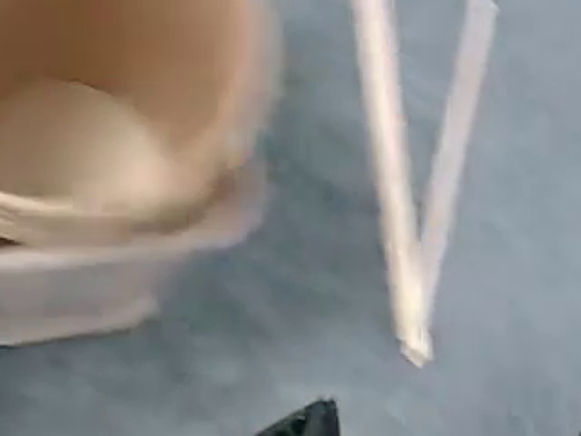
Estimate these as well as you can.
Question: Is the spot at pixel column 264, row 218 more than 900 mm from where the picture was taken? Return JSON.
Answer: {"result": false}

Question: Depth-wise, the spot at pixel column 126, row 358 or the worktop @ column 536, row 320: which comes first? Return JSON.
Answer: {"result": "spot at pixel column 126, row 358"}

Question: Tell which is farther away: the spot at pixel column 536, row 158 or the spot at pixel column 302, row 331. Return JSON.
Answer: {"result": "spot at pixel column 536, row 158"}

